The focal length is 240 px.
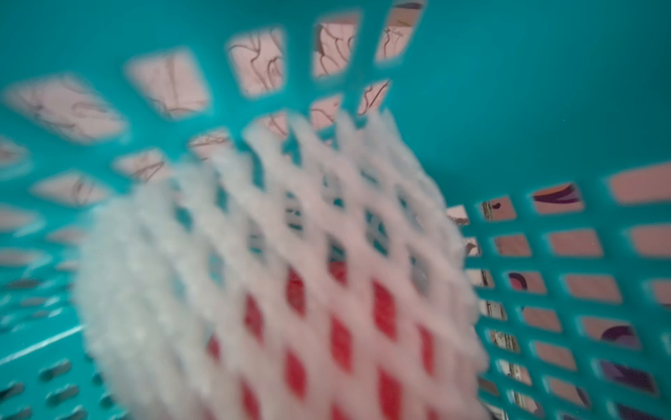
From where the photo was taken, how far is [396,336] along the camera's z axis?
0.07m

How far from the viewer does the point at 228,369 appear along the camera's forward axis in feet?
0.19

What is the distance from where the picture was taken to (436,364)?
0.220 feet

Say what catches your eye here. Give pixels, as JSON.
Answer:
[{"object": "blurred foam net", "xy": [291, 236]}]

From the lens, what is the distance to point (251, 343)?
0.06 metres

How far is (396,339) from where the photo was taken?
6.7 centimetres

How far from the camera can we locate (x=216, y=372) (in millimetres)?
59

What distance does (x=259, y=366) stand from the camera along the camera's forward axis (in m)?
0.06
